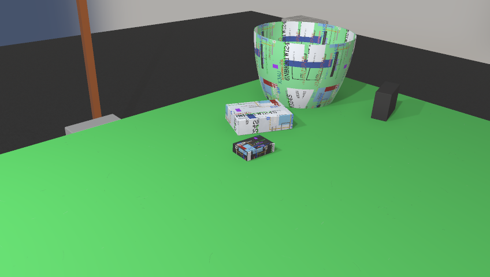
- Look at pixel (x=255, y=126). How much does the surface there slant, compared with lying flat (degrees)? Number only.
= 90
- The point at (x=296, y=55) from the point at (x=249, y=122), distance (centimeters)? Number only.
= 17
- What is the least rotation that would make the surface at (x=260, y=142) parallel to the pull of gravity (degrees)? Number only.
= 90
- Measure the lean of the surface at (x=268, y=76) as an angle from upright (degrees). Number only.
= 13
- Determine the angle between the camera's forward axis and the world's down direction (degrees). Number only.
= 63
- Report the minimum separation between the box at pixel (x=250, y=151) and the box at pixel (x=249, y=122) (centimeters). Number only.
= 4
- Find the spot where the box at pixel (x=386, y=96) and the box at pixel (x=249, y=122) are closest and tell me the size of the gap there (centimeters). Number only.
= 18
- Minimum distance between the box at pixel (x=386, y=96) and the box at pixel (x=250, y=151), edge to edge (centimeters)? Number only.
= 26
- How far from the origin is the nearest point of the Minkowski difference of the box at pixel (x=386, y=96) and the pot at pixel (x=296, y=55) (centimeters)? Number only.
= 8
